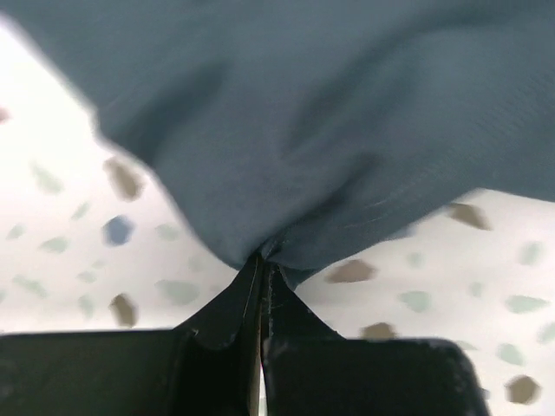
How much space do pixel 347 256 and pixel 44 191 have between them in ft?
0.453

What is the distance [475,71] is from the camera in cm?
11.6

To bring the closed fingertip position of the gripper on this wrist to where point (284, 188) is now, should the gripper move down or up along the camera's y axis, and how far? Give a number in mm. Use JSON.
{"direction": "up", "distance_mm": 34}

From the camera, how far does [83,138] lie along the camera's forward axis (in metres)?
0.140

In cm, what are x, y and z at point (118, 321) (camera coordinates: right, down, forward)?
(-8.6, 5.7, 17.5)

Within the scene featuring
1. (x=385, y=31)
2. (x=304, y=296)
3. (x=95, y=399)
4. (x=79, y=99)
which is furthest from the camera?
(x=304, y=296)

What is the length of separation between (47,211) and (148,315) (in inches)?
2.72

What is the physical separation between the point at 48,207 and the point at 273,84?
0.117 meters

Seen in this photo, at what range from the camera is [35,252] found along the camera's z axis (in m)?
0.164

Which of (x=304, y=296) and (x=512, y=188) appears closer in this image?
(x=512, y=188)

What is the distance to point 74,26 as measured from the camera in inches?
4.88

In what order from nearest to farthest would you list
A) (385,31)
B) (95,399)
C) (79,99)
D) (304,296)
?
1. (95,399)
2. (385,31)
3. (79,99)
4. (304,296)

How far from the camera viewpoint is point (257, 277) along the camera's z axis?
117 millimetres

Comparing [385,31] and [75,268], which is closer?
[385,31]

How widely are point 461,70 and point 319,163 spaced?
5.9 cm

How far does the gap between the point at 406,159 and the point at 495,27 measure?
0.167 feet

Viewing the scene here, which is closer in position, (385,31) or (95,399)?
(95,399)

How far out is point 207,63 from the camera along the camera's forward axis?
12.5cm

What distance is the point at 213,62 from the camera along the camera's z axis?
0.124 meters

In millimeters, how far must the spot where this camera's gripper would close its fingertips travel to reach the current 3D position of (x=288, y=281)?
13

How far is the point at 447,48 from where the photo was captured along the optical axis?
115 millimetres

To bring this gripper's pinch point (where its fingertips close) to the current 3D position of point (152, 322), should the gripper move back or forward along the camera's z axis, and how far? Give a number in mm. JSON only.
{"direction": "forward", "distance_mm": 25}

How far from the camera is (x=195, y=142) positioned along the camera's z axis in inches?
5.41

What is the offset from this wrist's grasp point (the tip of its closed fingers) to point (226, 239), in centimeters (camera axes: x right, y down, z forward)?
(-1.7, -1.2, 0.0)

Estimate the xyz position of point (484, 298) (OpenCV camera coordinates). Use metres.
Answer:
(0.090, 0.039, 0.149)

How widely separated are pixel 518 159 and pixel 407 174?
4.0cm

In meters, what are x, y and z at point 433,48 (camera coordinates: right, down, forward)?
(0.052, -0.056, 0.116)
